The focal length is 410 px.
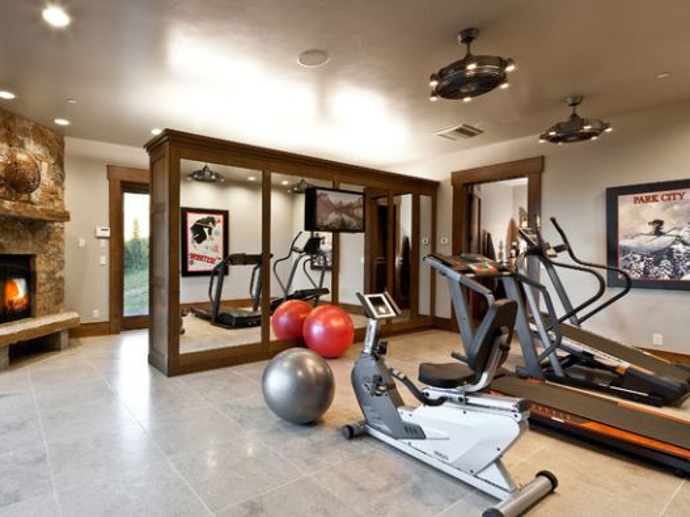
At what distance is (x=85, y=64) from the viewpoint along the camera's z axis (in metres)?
3.63

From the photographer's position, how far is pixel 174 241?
4304mm

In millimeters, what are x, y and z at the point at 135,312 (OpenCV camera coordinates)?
(-3551, 909, 7041)

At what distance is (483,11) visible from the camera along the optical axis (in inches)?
112

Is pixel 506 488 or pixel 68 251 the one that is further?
pixel 68 251

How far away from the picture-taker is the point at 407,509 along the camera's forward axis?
2.13m

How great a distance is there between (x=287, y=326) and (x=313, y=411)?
7.52 feet

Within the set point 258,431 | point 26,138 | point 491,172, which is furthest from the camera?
point 491,172

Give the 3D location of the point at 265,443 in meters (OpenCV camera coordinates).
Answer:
(-0.55, 1.27, 2.86)

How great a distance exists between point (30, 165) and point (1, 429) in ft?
10.8

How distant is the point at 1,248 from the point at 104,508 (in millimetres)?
4329

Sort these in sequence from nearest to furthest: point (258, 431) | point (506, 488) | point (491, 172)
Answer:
point (506, 488) < point (258, 431) < point (491, 172)

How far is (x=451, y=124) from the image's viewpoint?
17.5 feet

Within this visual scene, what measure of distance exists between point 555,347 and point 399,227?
4.85 meters

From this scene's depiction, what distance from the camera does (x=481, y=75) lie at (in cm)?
293

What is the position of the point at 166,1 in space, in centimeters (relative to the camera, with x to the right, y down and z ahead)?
(-117, -168, 272)

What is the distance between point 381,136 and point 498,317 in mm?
4250

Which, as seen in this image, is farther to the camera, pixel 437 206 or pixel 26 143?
pixel 437 206

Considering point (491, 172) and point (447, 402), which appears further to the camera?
point (491, 172)

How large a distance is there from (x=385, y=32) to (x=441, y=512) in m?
3.16

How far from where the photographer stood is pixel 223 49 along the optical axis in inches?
132

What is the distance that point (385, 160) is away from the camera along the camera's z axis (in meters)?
7.44

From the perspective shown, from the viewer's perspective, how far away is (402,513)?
2.09 m
